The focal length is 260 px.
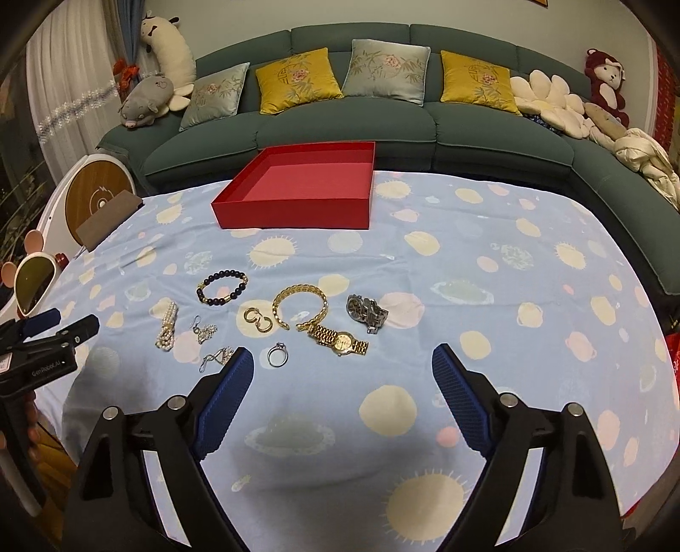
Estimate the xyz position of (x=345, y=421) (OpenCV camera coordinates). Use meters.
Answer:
(0.004, 0.120, 0.191)

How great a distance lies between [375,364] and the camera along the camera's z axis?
0.740ft

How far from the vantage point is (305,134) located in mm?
896

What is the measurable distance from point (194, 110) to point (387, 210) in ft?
4.814

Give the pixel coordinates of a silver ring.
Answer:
[277, 354]

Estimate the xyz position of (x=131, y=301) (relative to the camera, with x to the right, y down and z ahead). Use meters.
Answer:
(-0.314, 0.040, 0.298)

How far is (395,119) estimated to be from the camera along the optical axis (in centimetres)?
85.6

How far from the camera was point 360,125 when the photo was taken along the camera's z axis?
86.5 centimetres

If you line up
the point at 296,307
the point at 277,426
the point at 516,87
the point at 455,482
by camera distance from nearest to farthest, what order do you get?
the point at 455,482 < the point at 277,426 < the point at 296,307 < the point at 516,87

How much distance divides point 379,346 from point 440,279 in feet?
0.365

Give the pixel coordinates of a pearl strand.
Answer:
[167,329]

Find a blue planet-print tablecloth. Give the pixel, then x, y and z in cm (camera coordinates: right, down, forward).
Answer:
(467, 263), at (15.8, -1.5, 29.9)

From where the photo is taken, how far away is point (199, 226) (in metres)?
0.403

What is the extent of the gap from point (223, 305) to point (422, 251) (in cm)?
25.3

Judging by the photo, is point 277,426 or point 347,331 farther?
point 347,331

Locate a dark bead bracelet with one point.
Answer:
(222, 289)

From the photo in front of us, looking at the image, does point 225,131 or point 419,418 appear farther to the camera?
point 225,131

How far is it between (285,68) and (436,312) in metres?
1.435

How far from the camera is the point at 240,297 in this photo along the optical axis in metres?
0.293

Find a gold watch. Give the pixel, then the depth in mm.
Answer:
[340, 338], 242 mm

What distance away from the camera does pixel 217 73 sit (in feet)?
3.590

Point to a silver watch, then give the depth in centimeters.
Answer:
(366,312), 25.2 centimeters

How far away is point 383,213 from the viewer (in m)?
0.382
